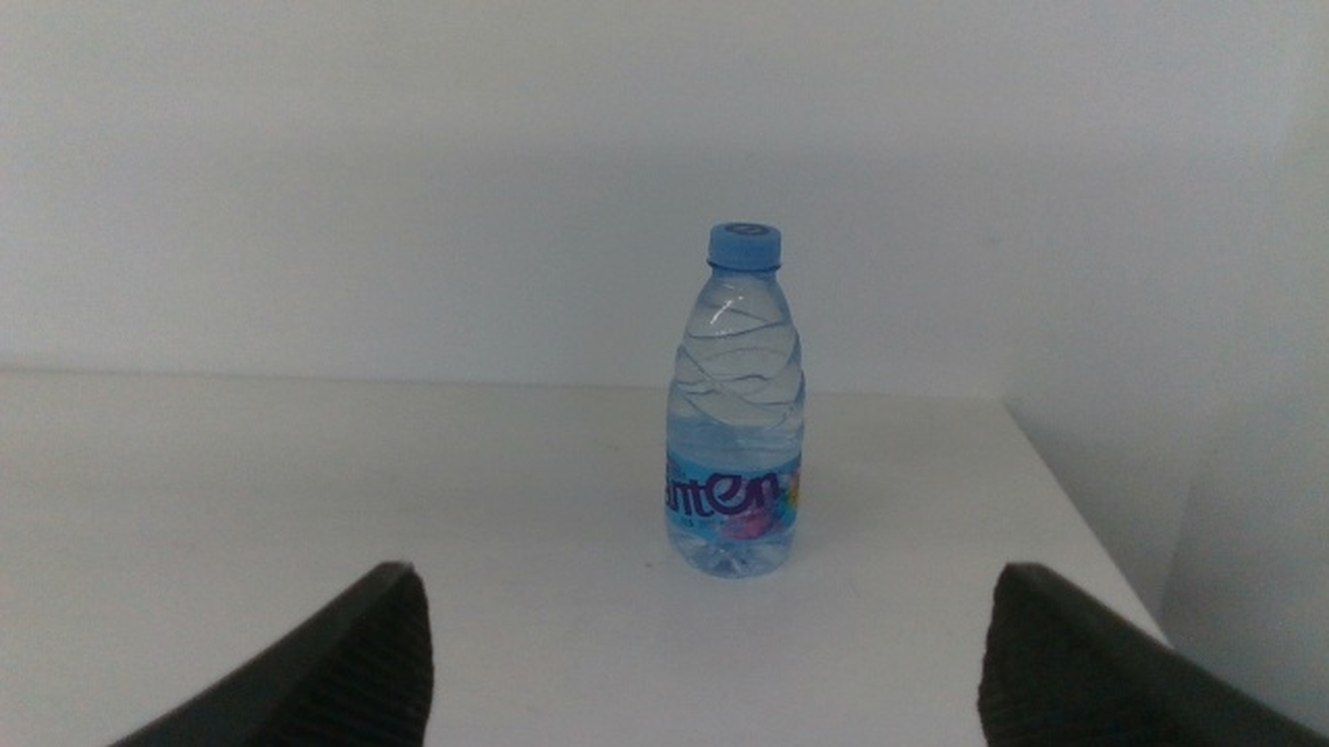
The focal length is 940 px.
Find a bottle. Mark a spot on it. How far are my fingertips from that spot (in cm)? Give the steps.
Where the fingertips would meet: pixel (717, 621), depth ≈ 11.9 cm
Bottle: pixel (731, 416), depth ≈ 43.3 cm
Ahead = object depth - fingertip depth = 43.3 - 11.9 = 31.4 cm
Right of the fingertips ≈ 2.4 cm
Down from the fingertips ≈ -1.1 cm
Straight-line distance = √(ahead² + right² + down²) = √(31.4² + 2.4² + (-1.1)²) = 31.5 cm
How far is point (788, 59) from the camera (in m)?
0.593
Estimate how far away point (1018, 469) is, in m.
0.579
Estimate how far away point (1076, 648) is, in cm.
9.5
